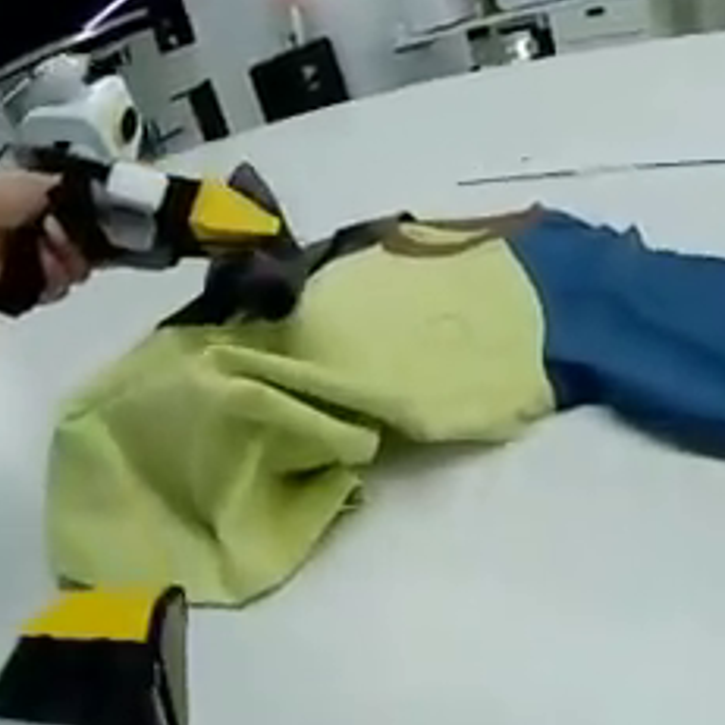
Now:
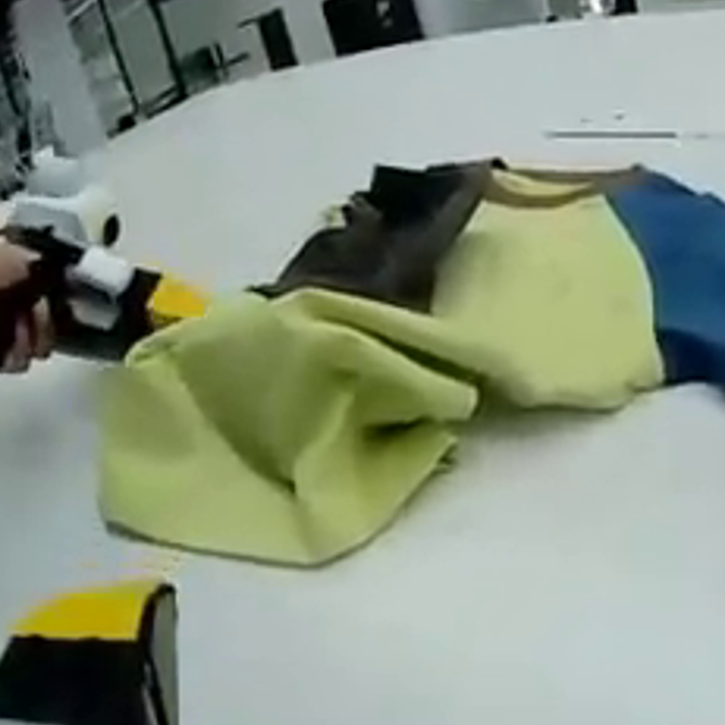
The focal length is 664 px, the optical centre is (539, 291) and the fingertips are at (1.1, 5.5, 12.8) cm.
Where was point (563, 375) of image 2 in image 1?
[456, 412]
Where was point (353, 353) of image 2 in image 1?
[262, 405]
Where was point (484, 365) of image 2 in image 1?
[383, 410]
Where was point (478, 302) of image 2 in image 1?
[376, 351]
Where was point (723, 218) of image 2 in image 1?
[616, 247]
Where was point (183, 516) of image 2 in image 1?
[121, 565]
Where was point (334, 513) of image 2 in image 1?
[253, 555]
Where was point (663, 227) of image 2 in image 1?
[560, 262]
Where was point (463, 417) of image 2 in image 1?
[367, 459]
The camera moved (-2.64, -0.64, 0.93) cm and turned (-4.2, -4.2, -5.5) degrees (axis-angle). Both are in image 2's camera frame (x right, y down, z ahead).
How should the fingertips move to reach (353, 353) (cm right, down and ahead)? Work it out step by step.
Same point in image 1: (262, 405)
Lens distortion: too large to triangulate
Estimated depth ≈ 25.1 cm
Right of the camera ≈ -7.3 cm
Down from the camera ≈ 2.4 cm
Offset = (right, down, depth) - fingertips = (-7.3, 2.4, 25.1) - (1.1, 5.5, 12.8) = (-8.4, -3.1, 12.3) cm
Is that point where the fingertips would close? no
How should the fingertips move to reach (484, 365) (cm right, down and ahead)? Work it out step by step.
Same point in image 1: (383, 410)
Lens distortion: too large to triangulate
Estimated depth ≈ 26.1 cm
Right of the camera = (x - centre x) · depth / focal length = (484 - 539) · 26.1 / 664 = -2.2 cm
Down from the camera = (y - centre y) · depth / focal length = (365 - 291) · 26.1 / 664 = 2.9 cm
Offset = (right, down, depth) - fingertips = (-2.2, 2.9, 26.1) - (1.1, 5.5, 12.8) = (-3.3, -2.6, 13.3) cm
Is that point where the fingertips would close? no
